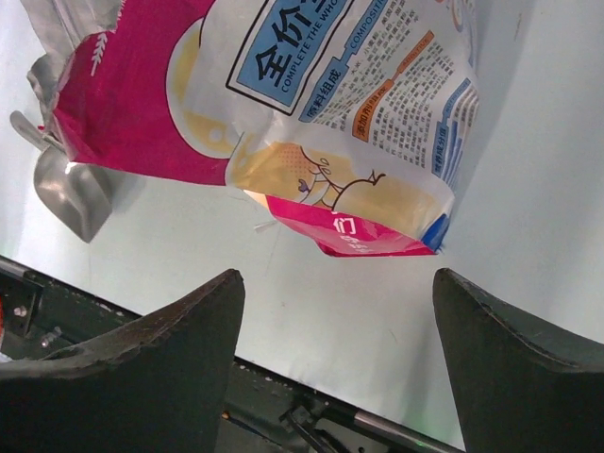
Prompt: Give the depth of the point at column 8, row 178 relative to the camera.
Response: about 61.4 centimetres

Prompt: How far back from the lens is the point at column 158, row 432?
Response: about 8.2 centimetres

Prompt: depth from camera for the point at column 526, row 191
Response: about 34.5 centimetres

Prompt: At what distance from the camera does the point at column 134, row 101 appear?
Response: about 13.8 centimetres

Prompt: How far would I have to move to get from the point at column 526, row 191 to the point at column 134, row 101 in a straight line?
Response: about 32.8 centimetres

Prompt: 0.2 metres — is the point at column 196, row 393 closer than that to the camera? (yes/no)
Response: yes

